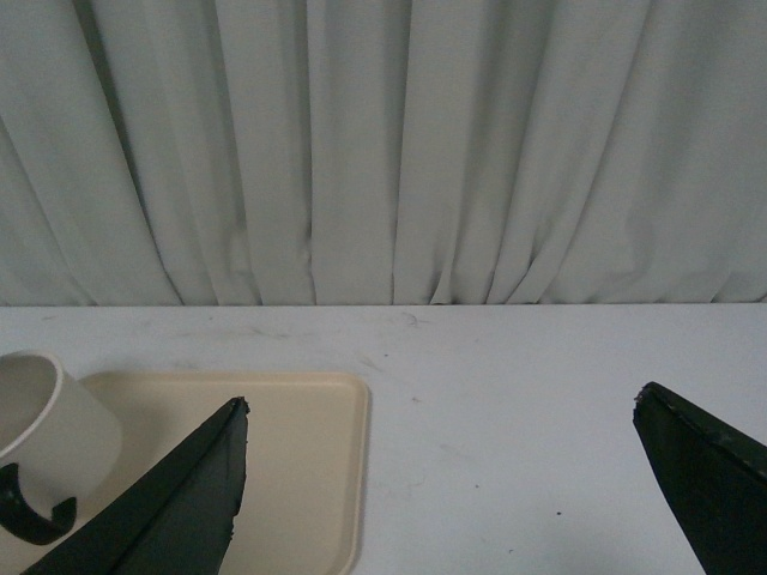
Measured from the camera, the mug is 32.0 cm away.
The estimated depth of the handle from the camera is 29.0 cm.
In this camera frame, the fingers aim at the mug once they move down.
The arm's lateral step to align the jaws with the handle is 22.0 cm to the left.
In the camera picture, the jaws need to travel toward the handle by going down.
Seen from the wrist camera, the mug is offset from the fingertips by 22.8 cm to the left.
